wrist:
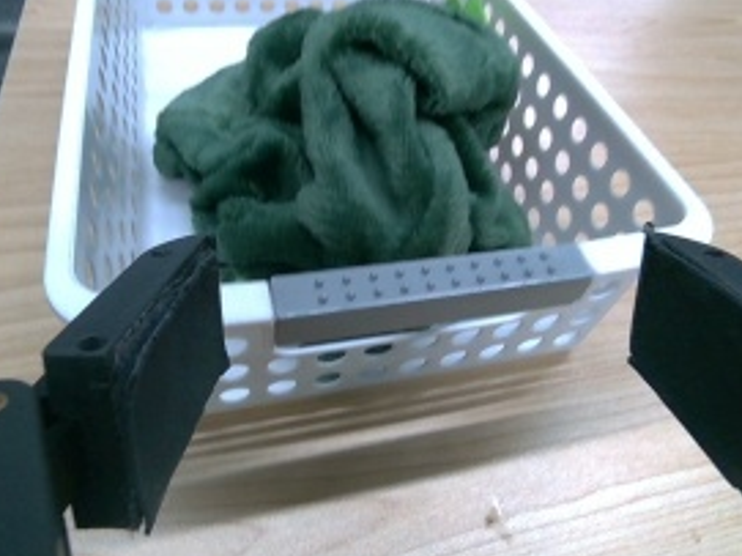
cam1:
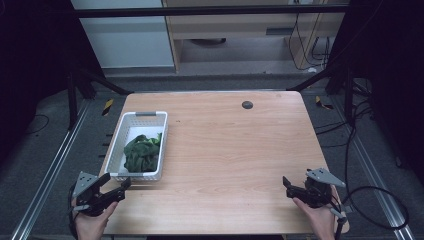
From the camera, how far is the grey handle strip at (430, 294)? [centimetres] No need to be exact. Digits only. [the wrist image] 14
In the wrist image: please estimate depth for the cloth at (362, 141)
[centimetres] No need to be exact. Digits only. 18
